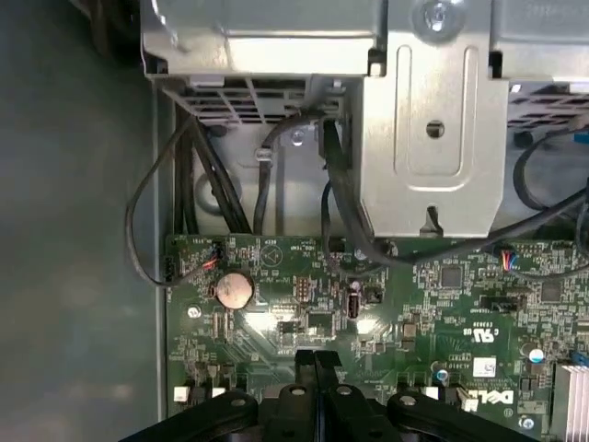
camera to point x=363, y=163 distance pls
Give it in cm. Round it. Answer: 12 cm.
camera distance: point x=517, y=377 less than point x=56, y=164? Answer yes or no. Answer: No.
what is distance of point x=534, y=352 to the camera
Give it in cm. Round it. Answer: 20 cm.
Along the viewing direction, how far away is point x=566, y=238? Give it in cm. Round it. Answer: 21 cm.
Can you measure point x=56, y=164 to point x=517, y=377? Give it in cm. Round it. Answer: 26 cm.
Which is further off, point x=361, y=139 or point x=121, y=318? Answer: Point x=121, y=318.
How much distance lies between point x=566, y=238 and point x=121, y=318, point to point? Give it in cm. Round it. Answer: 25 cm.
